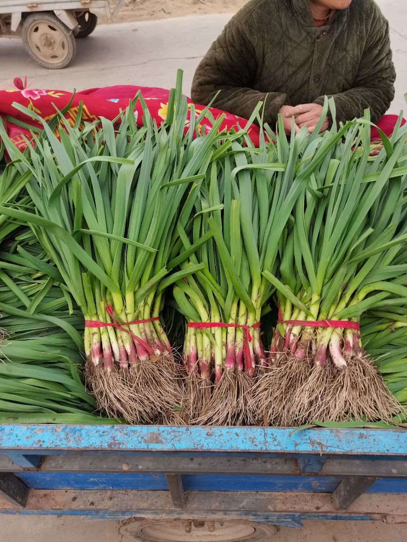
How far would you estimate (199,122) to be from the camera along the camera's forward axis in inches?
42.8

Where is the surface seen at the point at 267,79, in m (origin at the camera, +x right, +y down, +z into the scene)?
(0.28, -0.83, 1.62)

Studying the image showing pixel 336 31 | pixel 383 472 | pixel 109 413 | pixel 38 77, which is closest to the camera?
pixel 383 472

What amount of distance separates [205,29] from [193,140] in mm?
5224

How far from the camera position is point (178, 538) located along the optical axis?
1.11 metres

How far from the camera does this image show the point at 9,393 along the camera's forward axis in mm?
765

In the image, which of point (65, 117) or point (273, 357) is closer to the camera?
point (273, 357)

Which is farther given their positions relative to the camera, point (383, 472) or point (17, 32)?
point (17, 32)

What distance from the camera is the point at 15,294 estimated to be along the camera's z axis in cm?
91

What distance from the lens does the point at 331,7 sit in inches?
54.1

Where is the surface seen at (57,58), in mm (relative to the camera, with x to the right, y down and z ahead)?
(-1702, -2476, 4367)

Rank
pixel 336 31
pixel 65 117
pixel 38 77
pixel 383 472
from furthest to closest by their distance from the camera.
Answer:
pixel 38 77, pixel 336 31, pixel 65 117, pixel 383 472

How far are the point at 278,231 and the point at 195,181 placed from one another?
23cm

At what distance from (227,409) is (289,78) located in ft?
4.61

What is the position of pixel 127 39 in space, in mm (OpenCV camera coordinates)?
(-1055, -3239, 5230)

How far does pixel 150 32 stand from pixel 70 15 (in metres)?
1.77

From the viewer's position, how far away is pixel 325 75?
158 centimetres

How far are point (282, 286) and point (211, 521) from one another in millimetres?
739

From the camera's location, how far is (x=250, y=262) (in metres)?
0.86

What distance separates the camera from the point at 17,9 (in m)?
3.82

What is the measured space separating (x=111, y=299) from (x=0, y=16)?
15.4 ft

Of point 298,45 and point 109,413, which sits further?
point 298,45

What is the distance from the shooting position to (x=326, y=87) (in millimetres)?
1624
